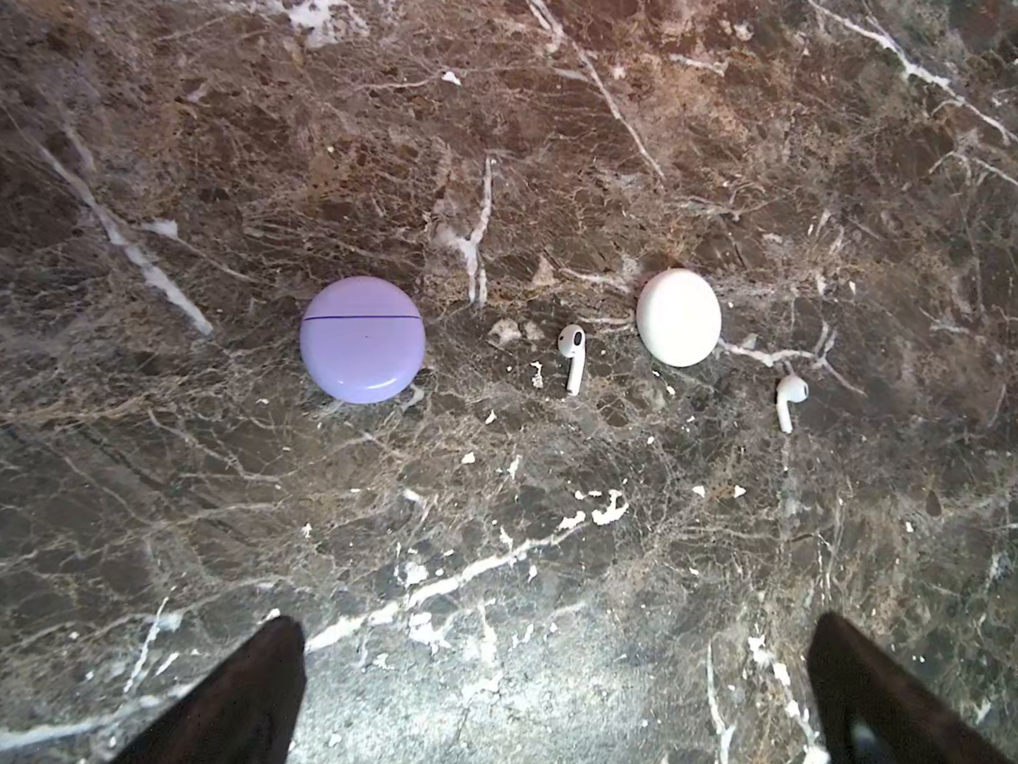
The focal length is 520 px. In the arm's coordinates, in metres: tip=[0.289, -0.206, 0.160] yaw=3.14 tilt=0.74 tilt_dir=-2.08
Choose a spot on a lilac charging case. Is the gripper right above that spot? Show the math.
Lilac charging case: pixel (362, 339)
Going straight down, the gripper lands at: (408, 524)
Error right in the image ≈ -0.024 m
Error up in the image ≈ 0.073 m
Image right, in the arm's axes = (cos(yaw), sin(yaw)) = (cos(3.14), sin(3.14)) = (-1.000, 0.002)
Image up, in the arm's axes = (-sin(yaw), cos(yaw)) = (-0.002, -1.000)
Move = error right × image right + error up × image up = -0.024 × (-1.000, 0.002) + 0.073 × (-0.002, -1.000) = (0.024, -0.073) m
New position = tip + move = (0.289, -0.206) + (0.024, -0.073) = (0.313, -0.279) m
Length of the move = √(0.024² + (-0.073)²) = 0.077 m
Lined up (within 0.02 m)? 0.077 ≥ 0.02, so no
